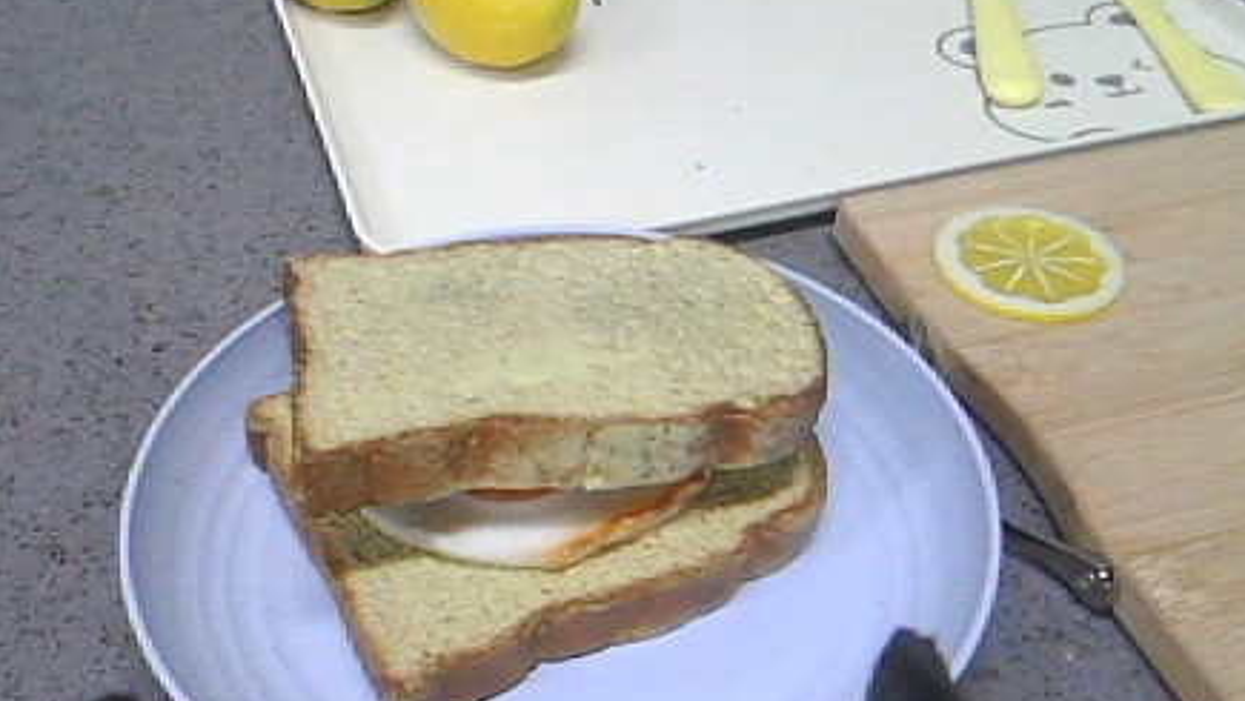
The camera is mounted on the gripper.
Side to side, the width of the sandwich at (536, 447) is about 15.1 cm.
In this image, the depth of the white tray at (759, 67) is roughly 57.7 cm.
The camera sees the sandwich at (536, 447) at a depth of 34.0 cm.
